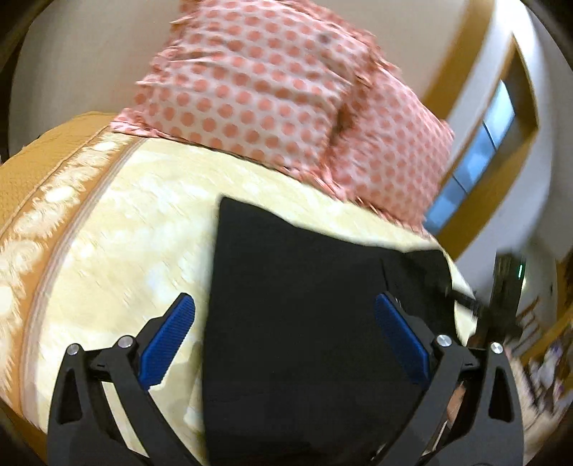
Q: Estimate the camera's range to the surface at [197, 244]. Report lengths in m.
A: 0.233 m
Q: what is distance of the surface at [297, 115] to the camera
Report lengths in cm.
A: 41.4 cm
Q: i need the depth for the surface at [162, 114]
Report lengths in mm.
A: 339 mm
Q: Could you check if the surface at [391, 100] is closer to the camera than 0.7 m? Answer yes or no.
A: Yes
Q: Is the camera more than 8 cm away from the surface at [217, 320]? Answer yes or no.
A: Yes
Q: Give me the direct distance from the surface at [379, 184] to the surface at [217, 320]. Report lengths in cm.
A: 49.4 cm
